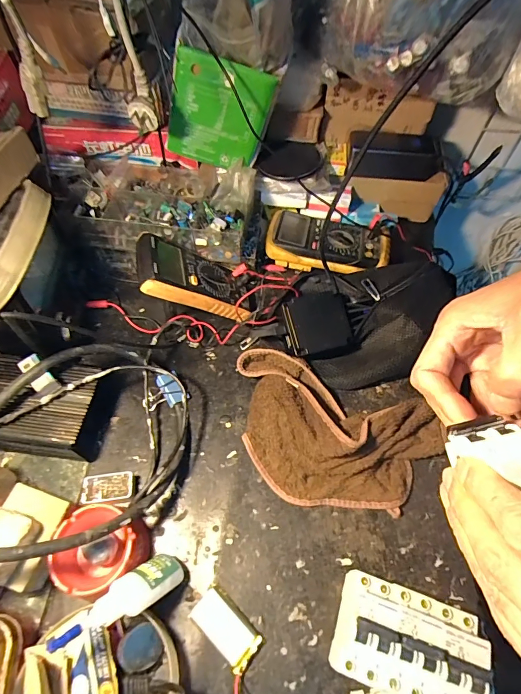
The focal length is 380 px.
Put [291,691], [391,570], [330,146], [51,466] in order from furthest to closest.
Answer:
[330,146]
[51,466]
[391,570]
[291,691]

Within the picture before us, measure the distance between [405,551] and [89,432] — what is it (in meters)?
0.385

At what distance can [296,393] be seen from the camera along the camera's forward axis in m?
0.468

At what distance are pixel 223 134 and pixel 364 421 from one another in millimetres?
421

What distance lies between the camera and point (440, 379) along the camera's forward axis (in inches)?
9.76

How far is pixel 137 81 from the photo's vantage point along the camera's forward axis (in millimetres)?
422

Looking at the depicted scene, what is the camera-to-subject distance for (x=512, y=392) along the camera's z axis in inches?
8.33

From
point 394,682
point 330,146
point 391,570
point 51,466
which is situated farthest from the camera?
point 330,146

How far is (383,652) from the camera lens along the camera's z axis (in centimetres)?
30.6

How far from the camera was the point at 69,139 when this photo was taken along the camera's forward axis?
612 millimetres

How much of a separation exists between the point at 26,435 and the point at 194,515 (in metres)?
0.204

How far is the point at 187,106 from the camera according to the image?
1.618 feet

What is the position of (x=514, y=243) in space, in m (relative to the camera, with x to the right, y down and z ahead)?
(0.555, -0.227, 0.844)

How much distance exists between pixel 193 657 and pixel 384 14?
685mm

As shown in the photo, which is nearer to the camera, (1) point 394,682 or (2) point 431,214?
(1) point 394,682

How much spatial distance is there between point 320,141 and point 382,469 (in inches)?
20.65

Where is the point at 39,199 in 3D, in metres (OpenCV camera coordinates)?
(-0.250, -0.167, 0.430)

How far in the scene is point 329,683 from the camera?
0.345 meters

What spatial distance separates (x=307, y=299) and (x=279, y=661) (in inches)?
15.06

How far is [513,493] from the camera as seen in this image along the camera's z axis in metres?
0.167

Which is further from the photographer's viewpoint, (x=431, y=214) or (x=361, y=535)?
(x=431, y=214)

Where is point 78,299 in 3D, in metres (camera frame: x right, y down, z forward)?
(-0.262, -0.069, 0.548)

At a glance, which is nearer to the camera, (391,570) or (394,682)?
(394,682)
